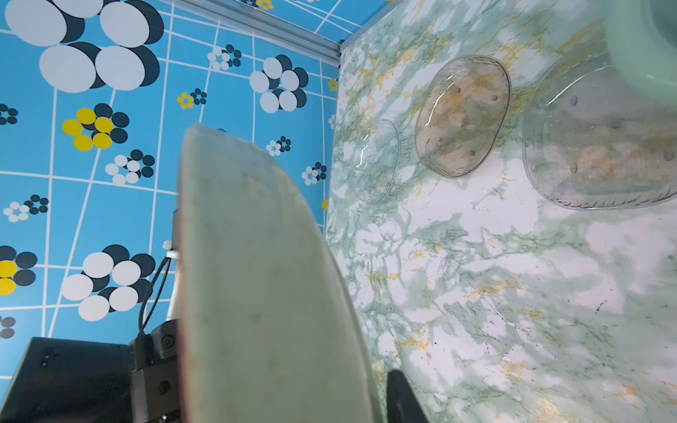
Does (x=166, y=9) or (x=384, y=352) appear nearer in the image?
(x=384, y=352)

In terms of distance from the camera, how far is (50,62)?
1.762ft

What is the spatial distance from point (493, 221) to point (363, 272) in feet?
0.843

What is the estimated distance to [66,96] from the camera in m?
0.550

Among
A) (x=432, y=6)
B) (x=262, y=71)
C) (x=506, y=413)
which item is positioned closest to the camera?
(x=506, y=413)

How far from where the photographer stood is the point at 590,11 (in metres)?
0.294

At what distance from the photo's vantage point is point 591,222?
278mm

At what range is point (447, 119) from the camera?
1.404 feet

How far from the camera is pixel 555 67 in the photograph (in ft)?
1.038

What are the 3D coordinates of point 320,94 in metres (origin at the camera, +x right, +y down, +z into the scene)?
(-0.043, -0.272, 0.771)

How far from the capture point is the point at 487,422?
0.341 metres

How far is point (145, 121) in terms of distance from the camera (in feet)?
1.990

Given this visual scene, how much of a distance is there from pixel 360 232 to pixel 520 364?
320mm

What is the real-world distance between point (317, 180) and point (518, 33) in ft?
1.690

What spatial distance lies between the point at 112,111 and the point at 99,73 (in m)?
0.063

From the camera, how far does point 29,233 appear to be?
0.540m

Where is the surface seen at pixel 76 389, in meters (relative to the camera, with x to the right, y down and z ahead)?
(-0.171, 0.108, 0.202)

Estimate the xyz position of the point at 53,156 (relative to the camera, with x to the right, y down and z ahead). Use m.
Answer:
(-0.502, -0.090, 0.548)

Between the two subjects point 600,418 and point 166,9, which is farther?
point 166,9

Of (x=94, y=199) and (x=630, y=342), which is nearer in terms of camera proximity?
(x=630, y=342)

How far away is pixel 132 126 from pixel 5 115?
177 mm

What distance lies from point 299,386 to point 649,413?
1.055 ft

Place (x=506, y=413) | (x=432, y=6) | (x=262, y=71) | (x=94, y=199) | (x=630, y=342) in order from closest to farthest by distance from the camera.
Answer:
(x=630, y=342)
(x=506, y=413)
(x=432, y=6)
(x=94, y=199)
(x=262, y=71)
